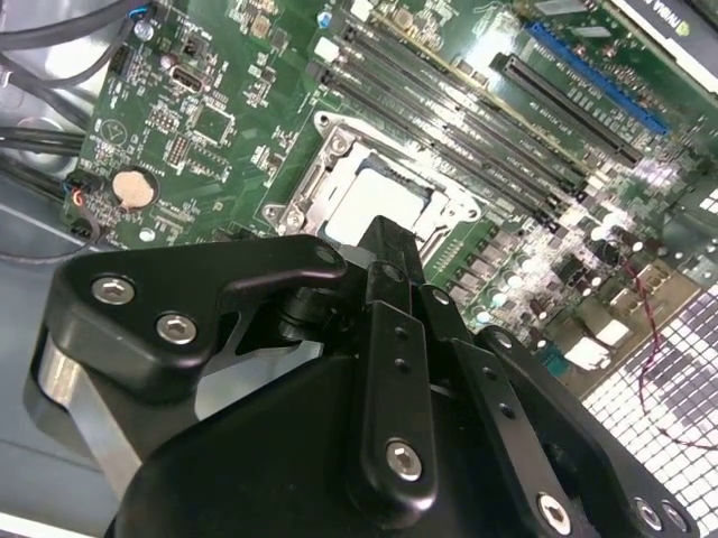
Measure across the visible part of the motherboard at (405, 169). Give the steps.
Real span ≈ 33.5 cm
Edges: (79, 161), (709, 178)
Span in pixels = √((709 - 79)² + (178 - 161)²) = 630 px
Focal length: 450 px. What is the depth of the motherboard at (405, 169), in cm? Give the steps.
Distance = focal length × real span / span in pixels = 450 × 33.5 / 630 = 23.9 cm
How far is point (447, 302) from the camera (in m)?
0.123
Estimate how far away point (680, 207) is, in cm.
24.6
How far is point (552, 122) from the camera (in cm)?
22.5
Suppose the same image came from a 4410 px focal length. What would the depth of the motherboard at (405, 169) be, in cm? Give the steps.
Distance = focal length × real span / span in pixels = 4410 × 33.5 / 630 = 234.5 cm
